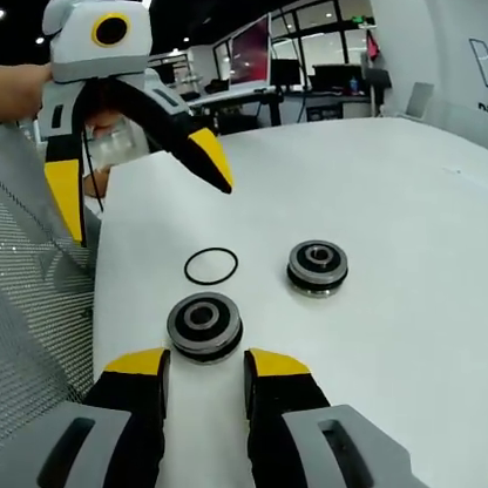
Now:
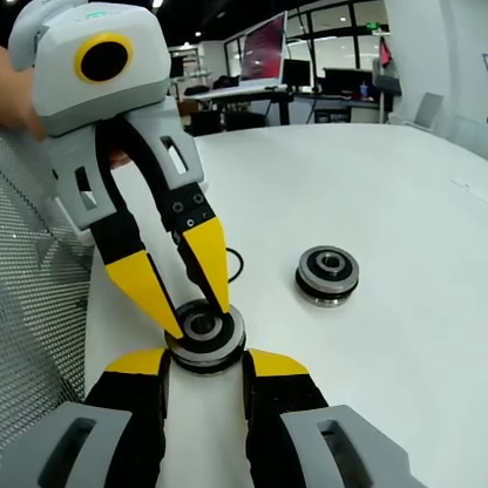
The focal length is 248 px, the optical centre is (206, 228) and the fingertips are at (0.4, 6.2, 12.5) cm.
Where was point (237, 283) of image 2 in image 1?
[232, 279]
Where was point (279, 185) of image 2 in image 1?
[271, 185]
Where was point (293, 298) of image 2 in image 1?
[285, 290]
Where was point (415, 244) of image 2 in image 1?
[405, 233]
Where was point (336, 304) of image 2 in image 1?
[327, 294]
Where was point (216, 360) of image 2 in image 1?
[215, 347]
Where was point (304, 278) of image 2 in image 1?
[295, 272]
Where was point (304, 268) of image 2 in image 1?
[294, 261]
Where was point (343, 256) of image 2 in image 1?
[331, 248]
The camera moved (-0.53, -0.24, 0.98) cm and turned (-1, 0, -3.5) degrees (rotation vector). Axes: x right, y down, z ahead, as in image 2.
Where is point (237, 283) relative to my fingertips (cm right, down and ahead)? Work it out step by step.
In image 1: (232, 279)
Lens distortion: small
With the camera's turn undone = (232, 279) rotated by (1, 0, 3.5) degrees = (229, 276)
Shift in x = 229 - 237 = -8 px, too small to triangulate
Estimated depth ≈ 16.8 cm
Right of the camera = (x - centre x) × depth / focal length = (237 - 206) × 16.8 / 248 = 2.1 cm
Down from the camera = (y - centre y) × depth / focal length = (283 - 228) × 16.8 / 248 = 3.7 cm
From the fingertips = (right, down, depth) - fingertips = (2.1, 3.7, 16.8) - (0.4, 6.2, 12.5) = (1.7, -2.5, 4.3) cm
Between the fingers? no
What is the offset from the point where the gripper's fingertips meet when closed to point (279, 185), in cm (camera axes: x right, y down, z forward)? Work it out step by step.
In image 1: (271, 185)
Lens distortion: small
With the camera's turn undone = (271, 185) rotated by (1, 0, 3.5) degrees = (274, 185)
Shift in x = 274 - 279 = -5 px, too small to triangulate
Estimated depth ≈ 29.5 cm
Right of the camera ≈ 9.0 cm
Down from the camera ≈ -5.2 cm
From the fingertips = (right, down, depth) - fingertips = (9.0, -5.2, 29.5) - (0.4, 6.2, 12.5) = (8.6, -11.4, 17.0) cm
Between the fingers? no
